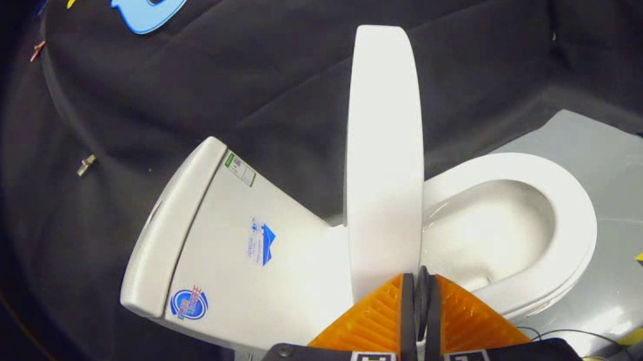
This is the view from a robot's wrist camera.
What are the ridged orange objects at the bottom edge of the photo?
Gripper fingers

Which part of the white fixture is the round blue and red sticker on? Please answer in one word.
Tank

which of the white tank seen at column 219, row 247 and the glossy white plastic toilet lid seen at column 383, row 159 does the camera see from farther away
white tank

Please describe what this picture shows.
A white toilet with its lid raised is seen from above against dark fabric and a grey surface, with the orange fingers of a gripper in the foreground.

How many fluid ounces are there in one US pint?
16 US fluid ounces

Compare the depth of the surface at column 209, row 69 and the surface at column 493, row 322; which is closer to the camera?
surface at column 493, row 322

